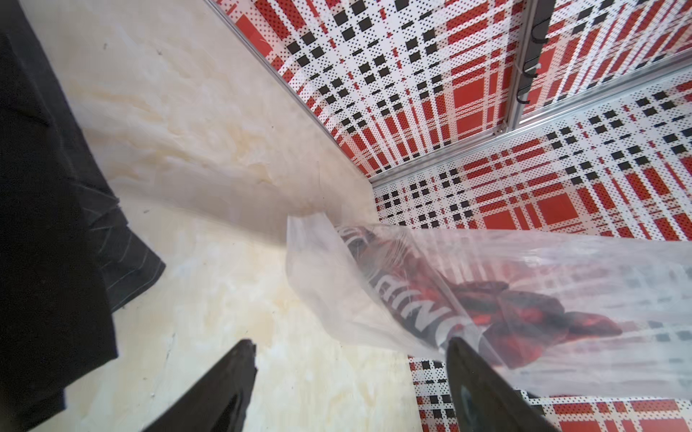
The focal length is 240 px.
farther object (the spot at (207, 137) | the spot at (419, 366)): spot at (419, 366)
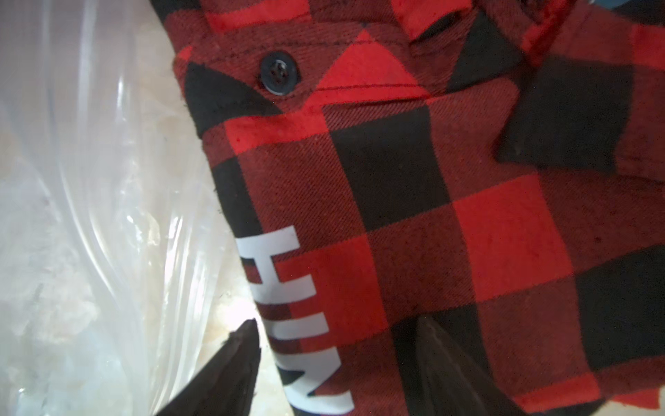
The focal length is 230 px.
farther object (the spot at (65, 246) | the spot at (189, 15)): spot at (65, 246)
